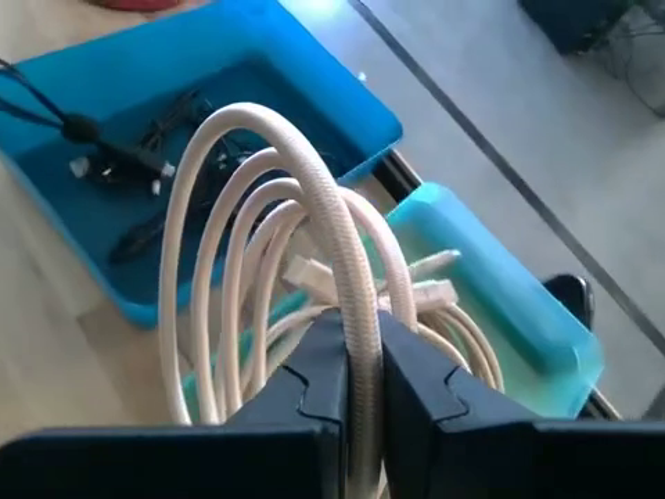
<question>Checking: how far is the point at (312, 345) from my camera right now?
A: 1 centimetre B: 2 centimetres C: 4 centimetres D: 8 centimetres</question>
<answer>D</answer>
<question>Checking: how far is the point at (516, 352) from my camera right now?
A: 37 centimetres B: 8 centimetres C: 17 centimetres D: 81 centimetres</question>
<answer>A</answer>
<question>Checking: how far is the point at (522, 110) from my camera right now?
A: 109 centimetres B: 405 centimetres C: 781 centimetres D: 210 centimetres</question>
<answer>D</answer>
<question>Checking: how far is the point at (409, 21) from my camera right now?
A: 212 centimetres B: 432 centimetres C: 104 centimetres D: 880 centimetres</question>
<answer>A</answer>
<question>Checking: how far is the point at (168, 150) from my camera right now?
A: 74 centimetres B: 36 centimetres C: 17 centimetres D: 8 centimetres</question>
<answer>B</answer>
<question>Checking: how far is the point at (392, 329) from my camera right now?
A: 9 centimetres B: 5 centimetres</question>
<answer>A</answer>
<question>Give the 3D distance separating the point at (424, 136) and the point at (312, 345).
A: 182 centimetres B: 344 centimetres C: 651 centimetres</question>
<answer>A</answer>
